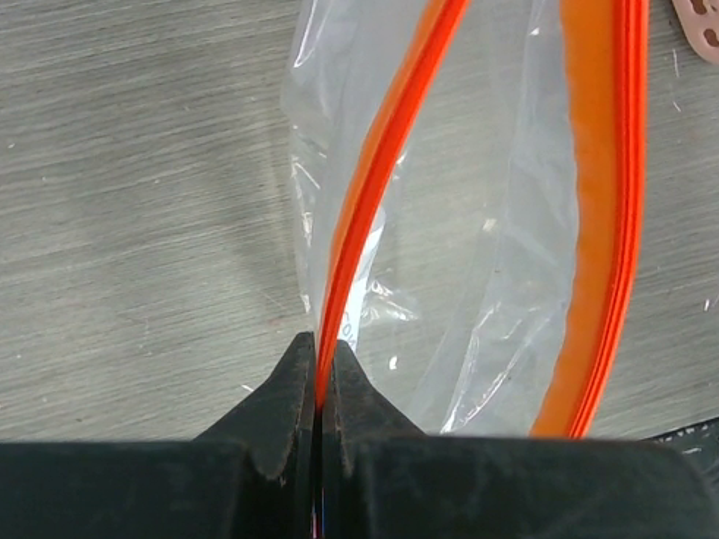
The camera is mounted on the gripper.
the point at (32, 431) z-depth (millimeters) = 325
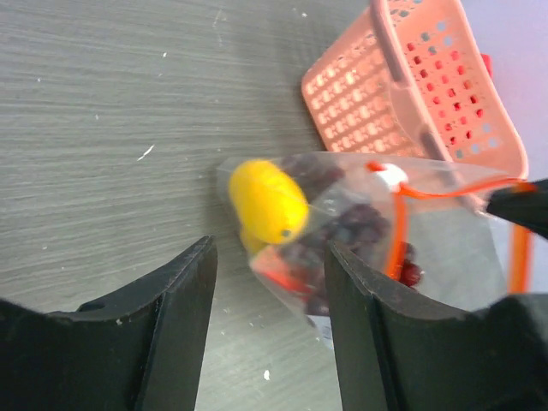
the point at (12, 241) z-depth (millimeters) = 269
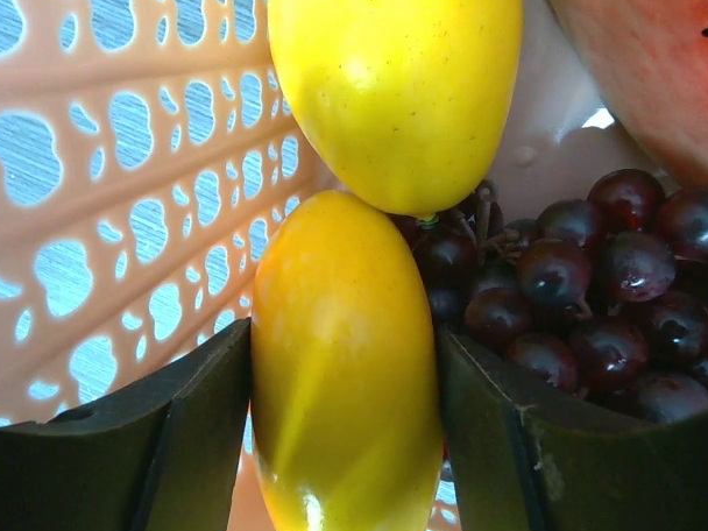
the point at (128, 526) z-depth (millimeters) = 68
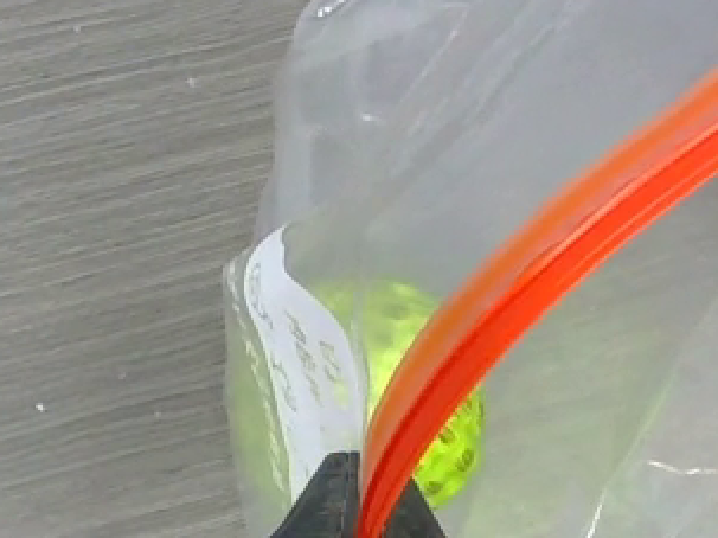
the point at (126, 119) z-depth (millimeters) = 417
